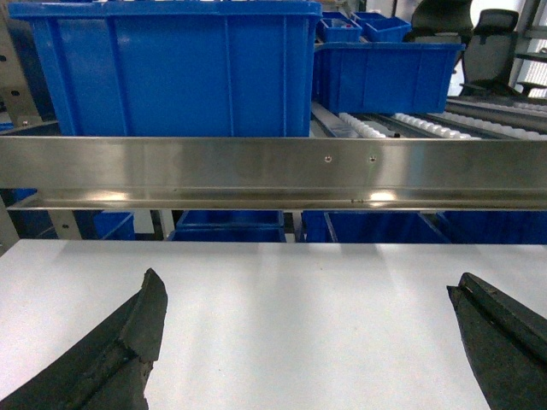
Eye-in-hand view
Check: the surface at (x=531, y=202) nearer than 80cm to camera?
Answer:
yes
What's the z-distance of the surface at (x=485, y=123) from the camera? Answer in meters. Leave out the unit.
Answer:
0.79
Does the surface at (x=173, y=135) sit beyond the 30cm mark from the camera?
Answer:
yes
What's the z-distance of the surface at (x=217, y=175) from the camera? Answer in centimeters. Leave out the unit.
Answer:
45
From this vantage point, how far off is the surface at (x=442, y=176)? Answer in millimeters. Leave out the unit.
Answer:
464
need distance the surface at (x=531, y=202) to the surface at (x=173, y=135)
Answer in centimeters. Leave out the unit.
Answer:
50
